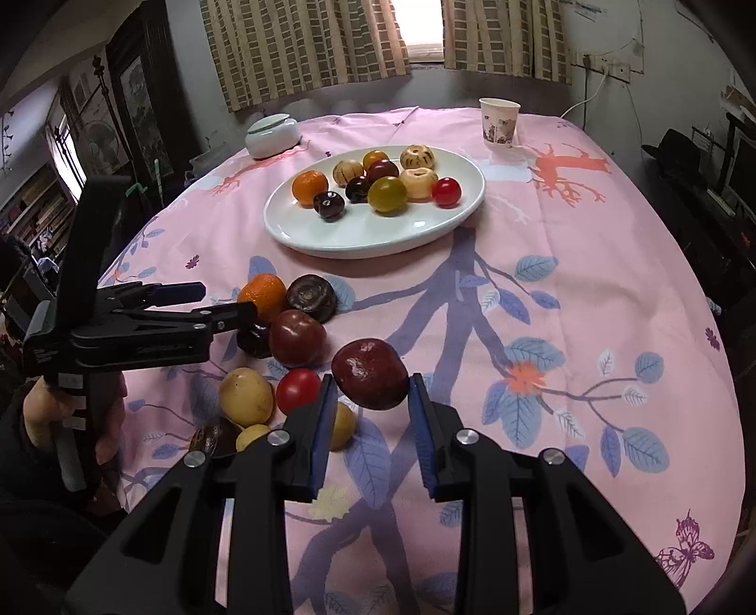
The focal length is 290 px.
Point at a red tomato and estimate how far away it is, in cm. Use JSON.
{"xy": [447, 192], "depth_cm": 28.4}
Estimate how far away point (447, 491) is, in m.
0.06
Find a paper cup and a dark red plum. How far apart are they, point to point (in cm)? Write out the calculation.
Paper cup: pixel (499, 121), depth ~ 37.7 cm
Dark red plum: pixel (370, 374), depth ~ 11.0 cm
Offset in the image plane ~ 39.7 cm
Depth offset = 37.7 - 11.0 = 26.7 cm
Distance = sqrt(offset in the image plane**2 + depth offset**2) = sqrt(39.7**2 + 26.7**2) = 47.8 cm
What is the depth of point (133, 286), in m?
0.18
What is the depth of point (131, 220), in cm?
140.0
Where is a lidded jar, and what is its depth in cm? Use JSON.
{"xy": [273, 137], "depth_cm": 55.3}
